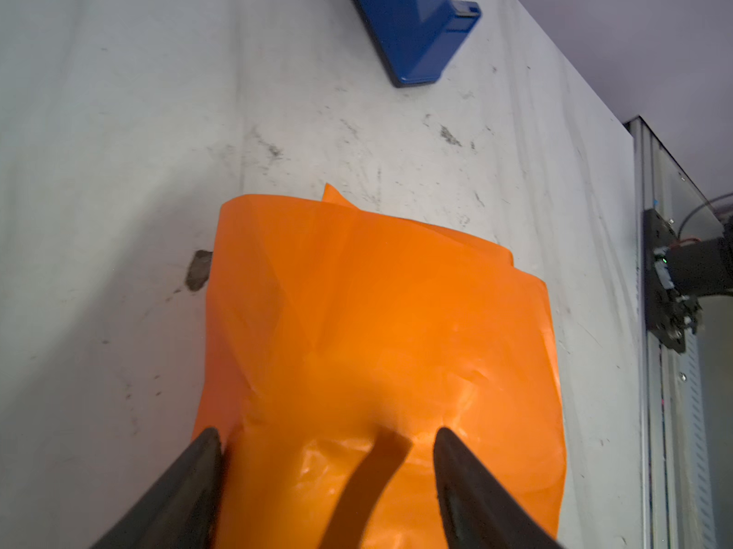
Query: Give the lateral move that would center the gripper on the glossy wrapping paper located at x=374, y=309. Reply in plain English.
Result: I need to move sideways to line up with the glossy wrapping paper located at x=374, y=309, and the move is 0.016 meters right.
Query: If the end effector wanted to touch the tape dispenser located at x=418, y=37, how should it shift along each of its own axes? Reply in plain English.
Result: The fingertips will meet the tape dispenser located at x=418, y=37 after a gripper-frame move of 0.074 meters right, 0.136 meters up and 0.250 meters forward.
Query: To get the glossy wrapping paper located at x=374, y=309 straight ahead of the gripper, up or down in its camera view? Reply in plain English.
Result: In image space, the end effector points at the glossy wrapping paper located at x=374, y=309 after moving up.
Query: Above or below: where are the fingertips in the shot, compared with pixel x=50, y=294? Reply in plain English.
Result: In the shot, the fingertips are below pixel x=50, y=294.
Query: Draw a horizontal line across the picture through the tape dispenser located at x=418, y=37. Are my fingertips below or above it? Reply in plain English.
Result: In the picture, the fingertips are below the tape dispenser located at x=418, y=37.
